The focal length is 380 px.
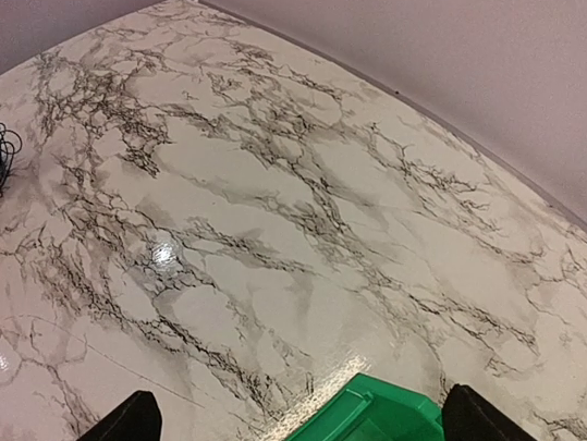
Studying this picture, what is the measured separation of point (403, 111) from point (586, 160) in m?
0.24

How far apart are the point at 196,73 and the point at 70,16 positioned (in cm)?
46.2

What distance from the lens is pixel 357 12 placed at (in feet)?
1.58

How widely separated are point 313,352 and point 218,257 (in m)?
0.12

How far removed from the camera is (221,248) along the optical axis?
1.072 ft

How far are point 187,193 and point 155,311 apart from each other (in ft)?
0.43

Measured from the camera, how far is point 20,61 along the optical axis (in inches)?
25.02

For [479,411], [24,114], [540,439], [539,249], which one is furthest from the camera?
[24,114]

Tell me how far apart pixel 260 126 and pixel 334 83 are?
0.14 m

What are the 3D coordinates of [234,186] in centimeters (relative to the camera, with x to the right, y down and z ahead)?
(-5.9, -3.4, 37.4)

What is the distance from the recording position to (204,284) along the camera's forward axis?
304mm

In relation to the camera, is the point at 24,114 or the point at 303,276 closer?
the point at 303,276

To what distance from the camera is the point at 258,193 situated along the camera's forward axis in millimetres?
368

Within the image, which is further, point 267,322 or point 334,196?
point 334,196

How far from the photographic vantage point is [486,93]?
0.40 metres

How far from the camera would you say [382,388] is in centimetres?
20.3

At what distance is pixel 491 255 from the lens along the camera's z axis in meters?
0.33

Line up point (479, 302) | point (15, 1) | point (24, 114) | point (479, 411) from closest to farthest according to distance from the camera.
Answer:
point (479, 411) → point (479, 302) → point (24, 114) → point (15, 1)

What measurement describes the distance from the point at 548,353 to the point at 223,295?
287mm

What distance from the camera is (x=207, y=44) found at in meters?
0.58

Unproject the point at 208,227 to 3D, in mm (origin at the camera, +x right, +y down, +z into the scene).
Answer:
(-78, 6, 341)

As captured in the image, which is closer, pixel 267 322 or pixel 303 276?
pixel 267 322

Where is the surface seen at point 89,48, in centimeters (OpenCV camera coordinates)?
(-39.4, -33.2, 60.2)
